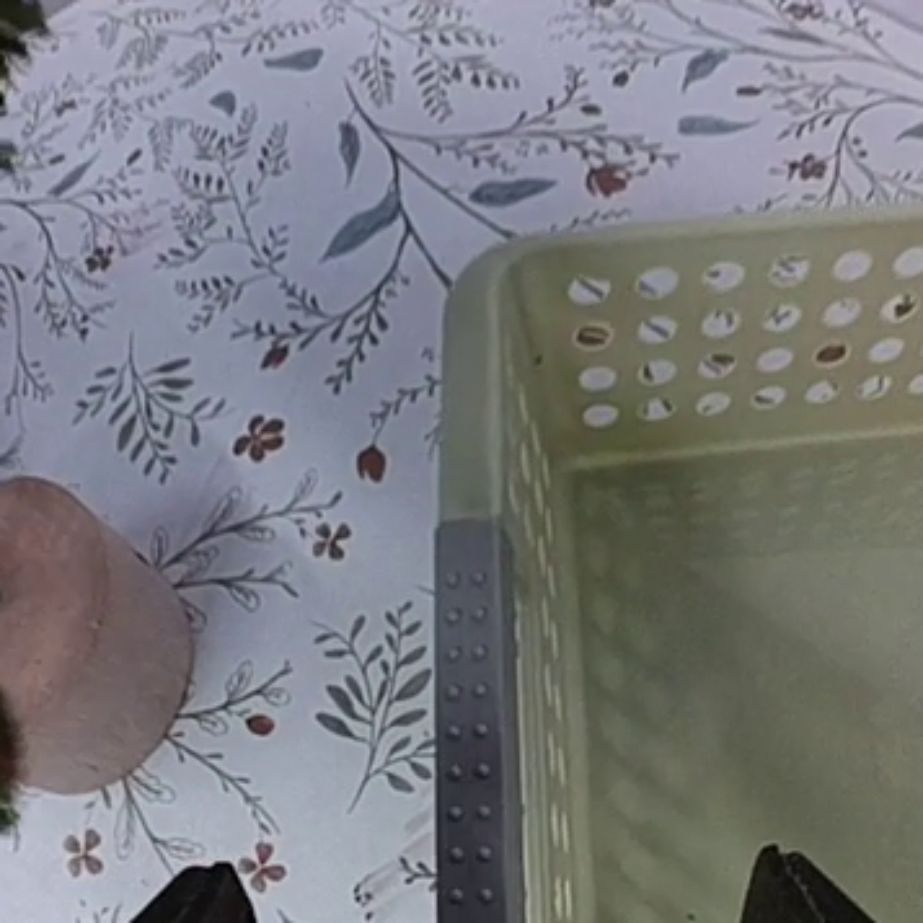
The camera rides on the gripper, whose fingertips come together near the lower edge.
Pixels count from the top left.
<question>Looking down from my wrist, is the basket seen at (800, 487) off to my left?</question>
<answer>No.</answer>
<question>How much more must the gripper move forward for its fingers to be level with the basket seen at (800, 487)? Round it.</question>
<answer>0.14 meters.</answer>
